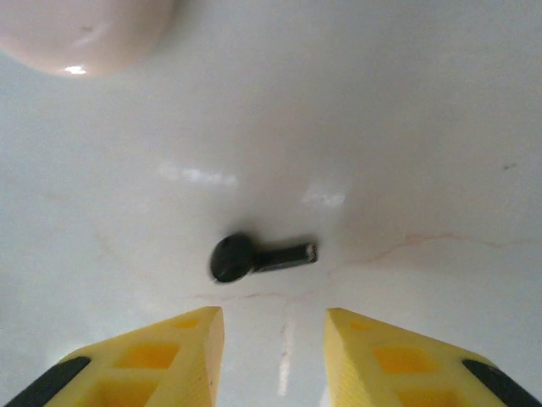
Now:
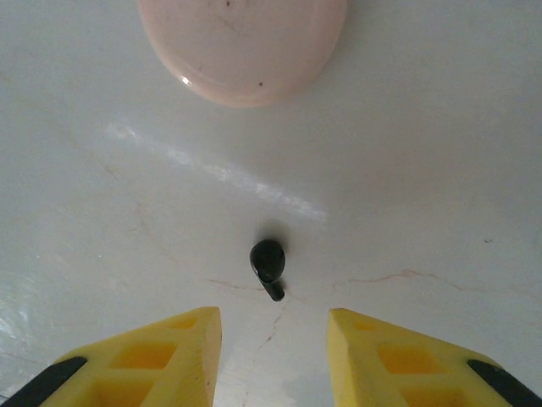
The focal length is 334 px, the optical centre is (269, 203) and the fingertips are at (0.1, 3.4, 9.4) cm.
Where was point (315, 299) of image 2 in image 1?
[313, 296]
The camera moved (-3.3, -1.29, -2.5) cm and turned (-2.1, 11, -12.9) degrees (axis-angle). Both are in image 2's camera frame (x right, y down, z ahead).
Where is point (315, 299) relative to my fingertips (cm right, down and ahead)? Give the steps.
In image 1: (313, 296)
Lens distortion: small
Corrected for the turn = (313, 296) rotated by (2.1, -11, 12.9) degrees = (229, 283)
Shift in x = 229 − 315 = -86 px
Pixels from centre = 229 − 269 = -40 px
Depth = (focal length × move right − pixels from centre × move ahead) / shift = (334 × (-3.3) − (-40) × (-2.5)) / (-86) = (-1102.2 − 100) / (-86) = -1202.2 / (-86) = 14.0 cm
Right of the camera = (x − centre x) × depth / focal length = (315 − 269) × 14.0 / 334 = 1.9 cm
Down from the camera = (y − centre y) × depth / focal length = (299 − 203) × 14.0 / 334 = 4.0 cm
From the fingertips = (right, down, depth) − fingertips = (1.9, 4.0, 14.0) − (0.1, 3.4, 9.4) = (1.8, 0.6, 4.6) cm
Between the fingers? no
